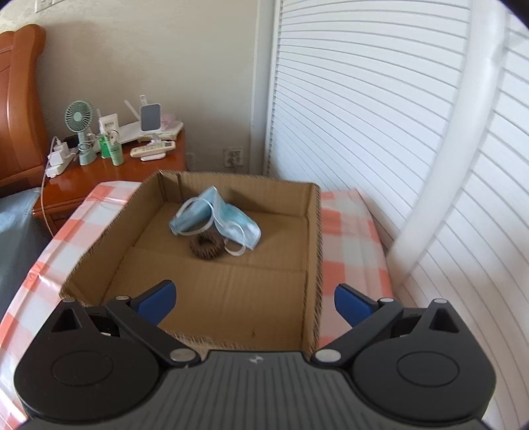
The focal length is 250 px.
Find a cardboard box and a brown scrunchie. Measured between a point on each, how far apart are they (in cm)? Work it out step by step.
Cardboard box: pixel (260, 299), depth: about 26.7 cm
Brown scrunchie: pixel (206, 245), depth: about 31.8 cm
Offset in the image plane: about 8.9 cm
Depth offset = 31.8 - 26.7 = 5.1 cm
Straight-line distance = sqrt(offset in the image plane^2 + depth offset^2) = sqrt(8.9^2 + 5.1^2) = 10.3 cm
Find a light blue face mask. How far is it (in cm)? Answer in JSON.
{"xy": [234, 224], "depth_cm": 33.7}
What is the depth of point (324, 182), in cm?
59.3
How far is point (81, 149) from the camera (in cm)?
61.5
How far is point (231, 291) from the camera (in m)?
0.275
